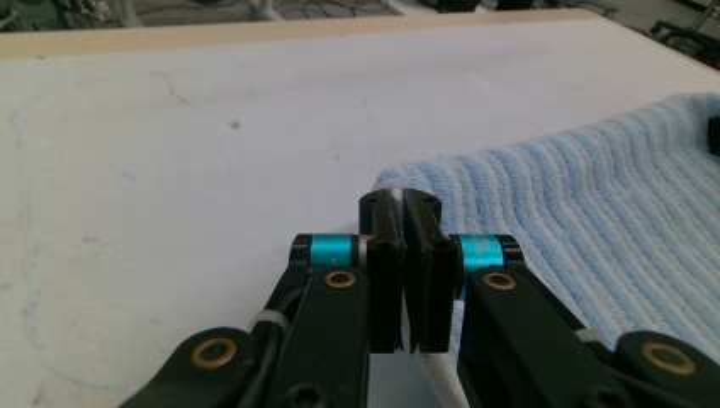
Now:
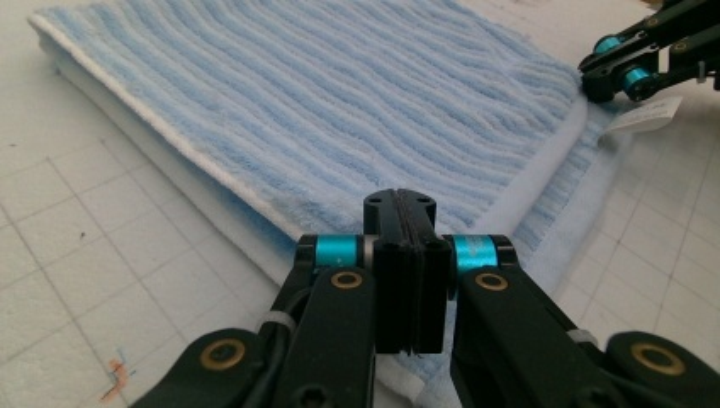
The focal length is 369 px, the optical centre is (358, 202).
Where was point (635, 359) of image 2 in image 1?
on the gripper
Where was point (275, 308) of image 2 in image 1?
on the gripper
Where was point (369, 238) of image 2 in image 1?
on the gripper
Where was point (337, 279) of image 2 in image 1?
on the gripper
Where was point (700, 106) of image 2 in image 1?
out of view
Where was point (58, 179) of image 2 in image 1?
out of view
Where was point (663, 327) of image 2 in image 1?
out of view
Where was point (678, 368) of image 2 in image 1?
on the gripper
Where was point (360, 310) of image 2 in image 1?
on the gripper
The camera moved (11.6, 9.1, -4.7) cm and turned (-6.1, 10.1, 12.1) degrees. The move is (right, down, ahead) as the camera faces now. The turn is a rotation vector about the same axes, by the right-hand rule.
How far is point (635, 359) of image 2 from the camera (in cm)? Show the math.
Same point in image 1: it moves with the camera, so can't triangulate
Estimated depth ≈ 5.3 cm
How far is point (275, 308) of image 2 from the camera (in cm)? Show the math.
Same point in image 1: it moves with the camera, so can't triangulate
Estimated depth ≈ 7.0 cm
